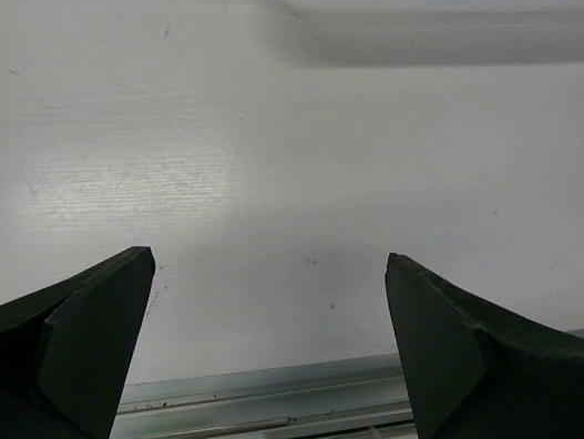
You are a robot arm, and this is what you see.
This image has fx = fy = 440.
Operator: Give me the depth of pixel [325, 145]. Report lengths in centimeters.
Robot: around 34.8 centimeters
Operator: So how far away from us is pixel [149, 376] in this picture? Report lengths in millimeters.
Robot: around 335 millimeters
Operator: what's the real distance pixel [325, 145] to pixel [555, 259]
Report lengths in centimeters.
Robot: around 22.5 centimeters
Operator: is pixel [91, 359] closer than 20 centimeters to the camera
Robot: yep
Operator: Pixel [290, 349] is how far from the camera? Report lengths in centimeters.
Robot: around 34.9 centimeters
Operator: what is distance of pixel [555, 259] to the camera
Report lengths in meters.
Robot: around 0.379 meters
